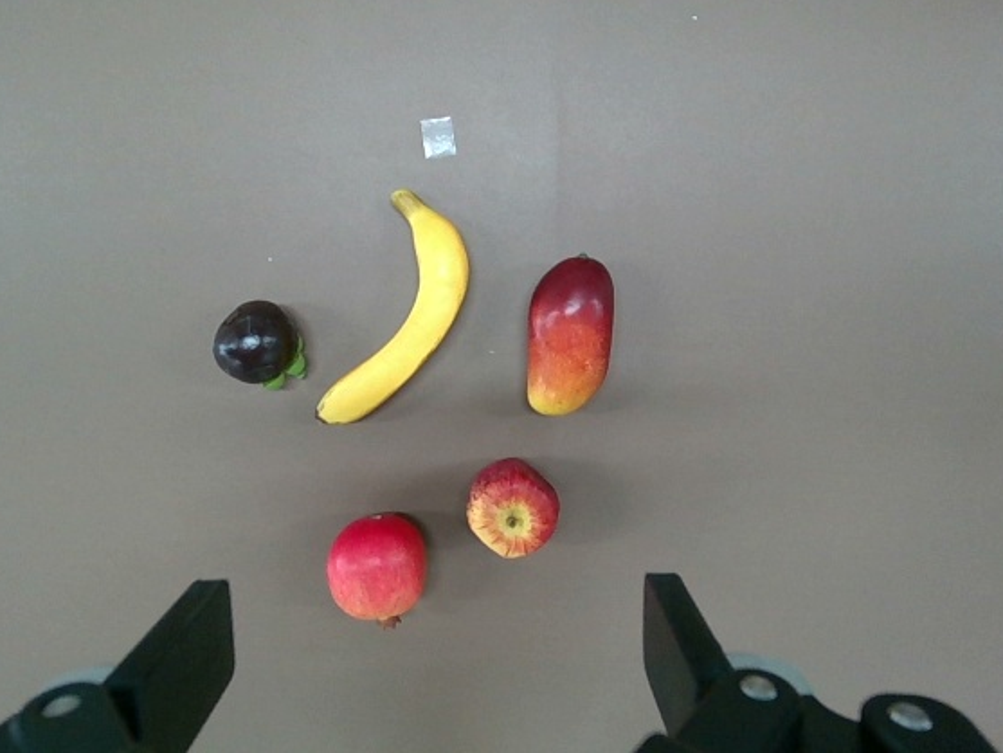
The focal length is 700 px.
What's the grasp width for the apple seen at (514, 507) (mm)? The apple seen at (514, 507): about 72 millimetres.
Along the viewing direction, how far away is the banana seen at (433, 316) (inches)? About 20.6 inches.
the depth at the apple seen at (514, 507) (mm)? I'd say 514 millimetres.
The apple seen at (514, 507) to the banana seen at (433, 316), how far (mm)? My estimate is 153 millimetres.
